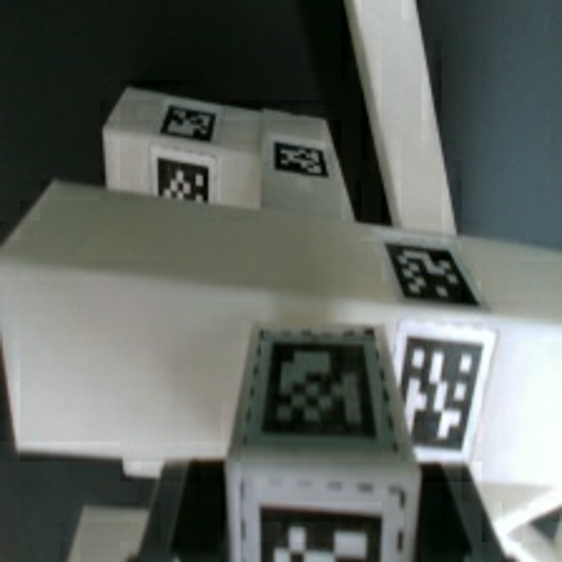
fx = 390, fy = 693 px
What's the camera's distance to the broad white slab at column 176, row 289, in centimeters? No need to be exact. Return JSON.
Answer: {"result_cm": 10}
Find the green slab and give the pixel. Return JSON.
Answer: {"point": null}
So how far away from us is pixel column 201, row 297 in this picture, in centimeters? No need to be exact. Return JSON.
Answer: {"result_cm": 10}
